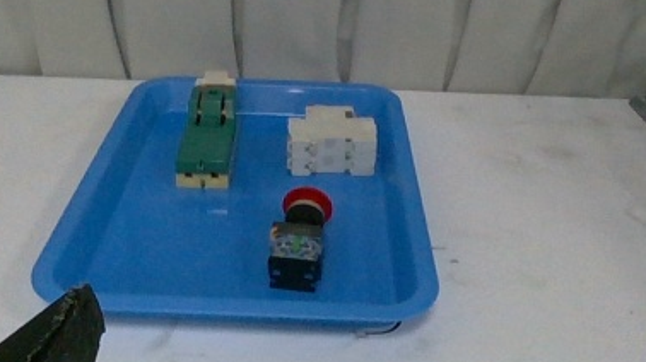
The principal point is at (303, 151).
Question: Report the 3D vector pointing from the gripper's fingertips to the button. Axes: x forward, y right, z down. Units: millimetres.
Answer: 367, -12, 40

